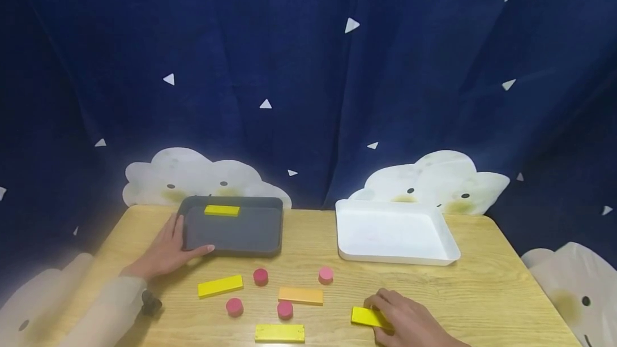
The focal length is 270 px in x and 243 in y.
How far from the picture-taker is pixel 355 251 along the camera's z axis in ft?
2.076

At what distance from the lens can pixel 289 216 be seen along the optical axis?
2.376 ft

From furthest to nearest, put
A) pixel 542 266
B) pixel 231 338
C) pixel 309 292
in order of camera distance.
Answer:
pixel 542 266 > pixel 309 292 > pixel 231 338

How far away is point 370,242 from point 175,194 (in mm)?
516

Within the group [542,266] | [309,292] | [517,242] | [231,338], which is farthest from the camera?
[517,242]

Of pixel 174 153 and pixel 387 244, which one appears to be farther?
pixel 387 244

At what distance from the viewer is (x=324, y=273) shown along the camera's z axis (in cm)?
57.0

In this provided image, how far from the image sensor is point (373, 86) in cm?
51.4

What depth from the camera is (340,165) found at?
2.066 feet

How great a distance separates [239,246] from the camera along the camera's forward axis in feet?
2.068

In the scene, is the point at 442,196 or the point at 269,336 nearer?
the point at 269,336

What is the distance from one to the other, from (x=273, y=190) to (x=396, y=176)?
1.023ft

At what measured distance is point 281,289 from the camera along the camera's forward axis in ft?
1.793

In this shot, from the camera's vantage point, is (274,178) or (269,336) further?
(274,178)

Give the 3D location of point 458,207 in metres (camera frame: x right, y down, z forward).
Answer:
(0.388, 0.100, 0.727)

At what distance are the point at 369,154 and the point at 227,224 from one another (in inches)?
15.85

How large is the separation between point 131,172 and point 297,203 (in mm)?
430

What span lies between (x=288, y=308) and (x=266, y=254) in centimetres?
15.0

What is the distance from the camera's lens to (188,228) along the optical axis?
66.4 cm

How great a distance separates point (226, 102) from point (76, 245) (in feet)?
1.477

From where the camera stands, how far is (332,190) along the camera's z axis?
2.227ft

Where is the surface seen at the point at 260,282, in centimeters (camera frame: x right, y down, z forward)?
(-10.0, 25.3, 55.1)

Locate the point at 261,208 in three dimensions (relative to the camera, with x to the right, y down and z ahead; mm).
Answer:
(-130, 108, 730)
